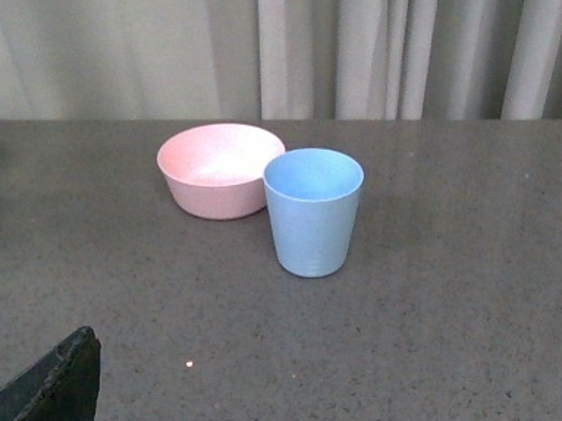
claw tip to the cup at x=311, y=184 distance:
39 centimetres
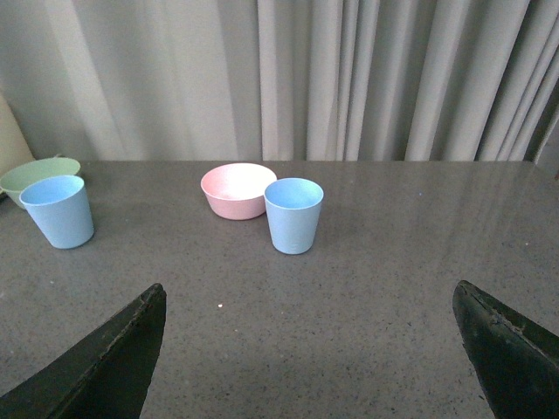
claw tip to the cup at x=293, y=198 distance:
39 centimetres
